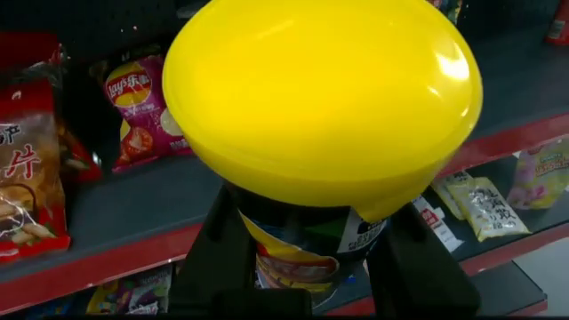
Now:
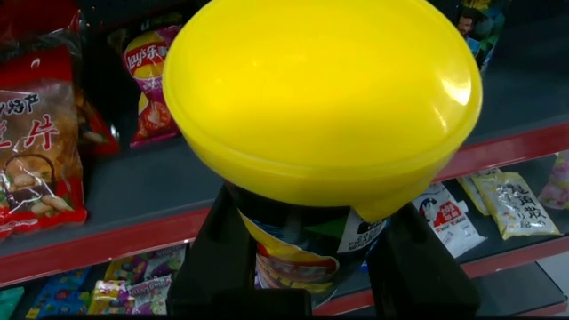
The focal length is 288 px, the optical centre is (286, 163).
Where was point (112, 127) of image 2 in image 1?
[94, 154]
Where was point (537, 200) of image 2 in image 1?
[506, 202]
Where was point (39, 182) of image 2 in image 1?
[20, 211]
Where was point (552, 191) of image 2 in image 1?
[518, 193]
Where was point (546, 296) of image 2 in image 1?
[526, 295]
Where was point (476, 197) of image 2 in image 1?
[451, 203]
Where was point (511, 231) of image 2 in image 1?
[486, 233]
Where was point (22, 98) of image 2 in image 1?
[3, 129]
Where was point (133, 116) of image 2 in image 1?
[115, 142]
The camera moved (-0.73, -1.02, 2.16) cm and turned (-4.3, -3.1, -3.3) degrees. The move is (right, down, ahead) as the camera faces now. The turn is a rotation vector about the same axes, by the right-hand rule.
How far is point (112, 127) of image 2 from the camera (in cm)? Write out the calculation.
Same point in image 1: (94, 154)
Lens distortion: small
With the camera's turn undone = (94, 154) rotated by (4.3, 3.1, 3.3) degrees = (116, 123)
Shift in x = 116 - 112 = 4 px, too small to triangulate
Depth by eye: about 49.7 cm
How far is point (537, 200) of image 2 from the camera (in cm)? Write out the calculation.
Same point in image 1: (506, 202)
Lens distortion: small
With the camera's turn undone = (506, 202) rotated by (4.3, 3.1, 3.3) degrees = (527, 195)
Shift in x = 527 - 537 = -10 px
Pixels from centre = 527 - 286 = 241 px
Depth = (focal length * move right - pixels from centre * move ahead) / shift = (288 * (-0.73) - 241 * 2.16) / (-10) = (-210.24 - 520.56) / (-10) = -730.8 / (-10) = 73.1 cm
